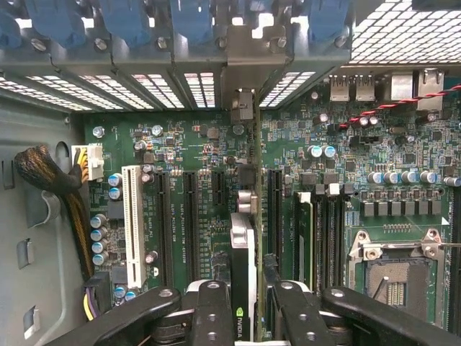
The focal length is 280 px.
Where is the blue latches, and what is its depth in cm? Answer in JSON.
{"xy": [130, 21], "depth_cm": 8.3}
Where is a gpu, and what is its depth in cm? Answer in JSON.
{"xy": [244, 241], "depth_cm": 13.8}
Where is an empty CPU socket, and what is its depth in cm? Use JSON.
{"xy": [392, 277], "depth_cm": 21.7}
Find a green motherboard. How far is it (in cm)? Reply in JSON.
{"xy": [195, 144], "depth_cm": 20.6}
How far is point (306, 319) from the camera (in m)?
0.08
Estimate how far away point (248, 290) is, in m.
0.14
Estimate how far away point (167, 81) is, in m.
0.12
